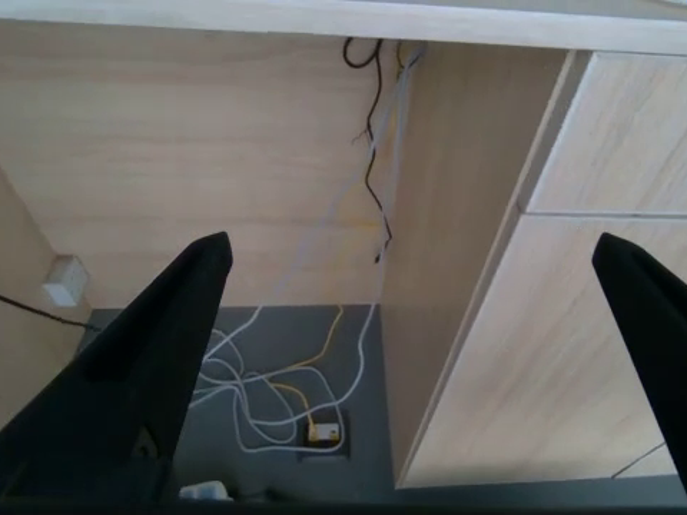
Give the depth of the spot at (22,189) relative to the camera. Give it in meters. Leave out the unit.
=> 0.887
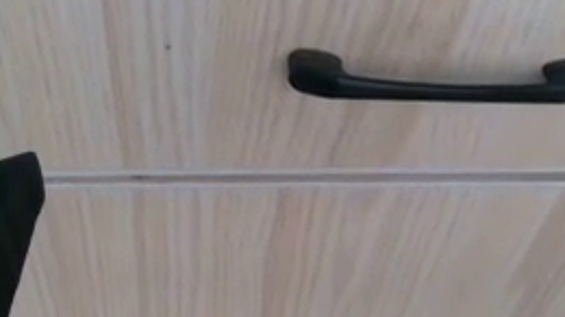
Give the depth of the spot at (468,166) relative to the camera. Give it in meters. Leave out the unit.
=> 0.365
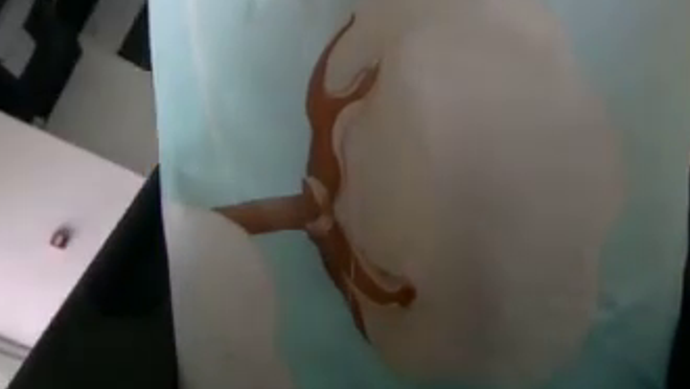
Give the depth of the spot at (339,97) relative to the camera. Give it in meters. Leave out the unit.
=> 0.074
